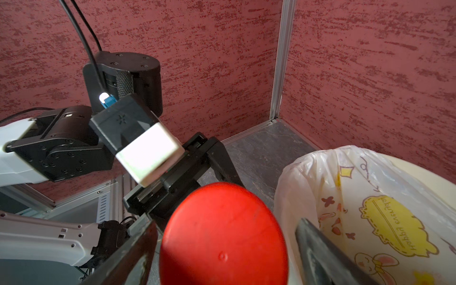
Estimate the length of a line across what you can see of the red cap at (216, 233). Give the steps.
Actual size ≈ 6.1 cm
Edges: (163, 233), (282, 233)
Size in the image = 282 - 163 = 119 px
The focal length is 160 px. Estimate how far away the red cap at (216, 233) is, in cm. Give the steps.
Distance from the camera = focal length × actual size / size in the image = 160 × 6.1 / 119 = 8.2 cm
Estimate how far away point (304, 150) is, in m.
0.668
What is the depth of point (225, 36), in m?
0.541
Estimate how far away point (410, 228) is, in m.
0.243
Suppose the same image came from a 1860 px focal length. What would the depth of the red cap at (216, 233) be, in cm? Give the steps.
Distance from the camera = focal length × actual size / size in the image = 1860 × 6.1 / 119 = 95.3 cm
